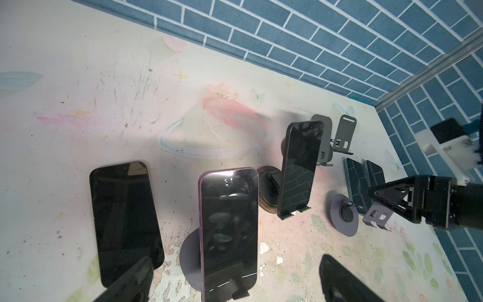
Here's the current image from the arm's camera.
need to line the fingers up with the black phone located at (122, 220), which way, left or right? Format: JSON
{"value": "left"}
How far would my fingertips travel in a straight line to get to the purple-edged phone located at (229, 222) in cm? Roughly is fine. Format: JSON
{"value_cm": 9}
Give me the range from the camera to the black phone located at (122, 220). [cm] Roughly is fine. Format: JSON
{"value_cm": 24}
